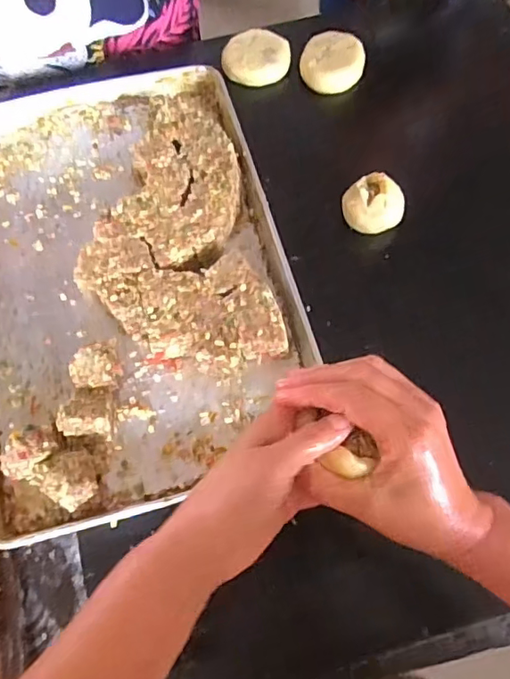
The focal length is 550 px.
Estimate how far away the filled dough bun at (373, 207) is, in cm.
74.1
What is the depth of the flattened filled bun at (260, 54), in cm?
85.7
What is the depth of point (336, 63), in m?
0.83
